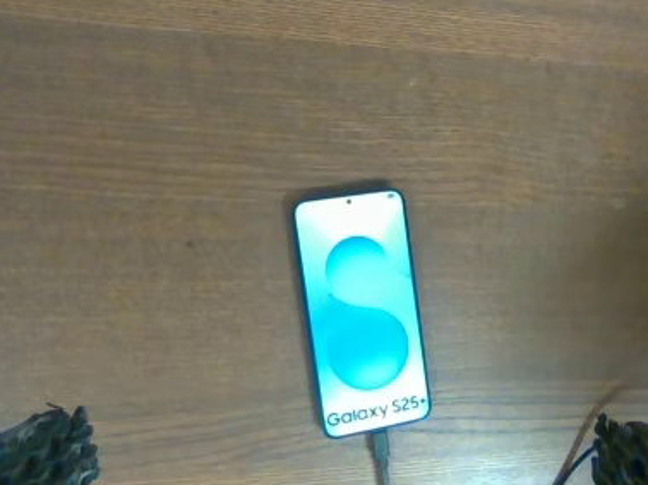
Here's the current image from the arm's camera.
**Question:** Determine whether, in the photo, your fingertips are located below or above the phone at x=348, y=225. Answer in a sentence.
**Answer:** The fingertips appear below the phone at x=348, y=225 in the photo.

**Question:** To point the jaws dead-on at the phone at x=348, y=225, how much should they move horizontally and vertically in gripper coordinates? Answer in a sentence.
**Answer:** The alignment correction needed for the phone at x=348, y=225 in the end effector's frame is 0.4 cm to the left and 7.3 cm down.

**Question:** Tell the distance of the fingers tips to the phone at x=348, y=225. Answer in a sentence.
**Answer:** The phone at x=348, y=225 sits 27.2 cm from the gripper's fingertips.

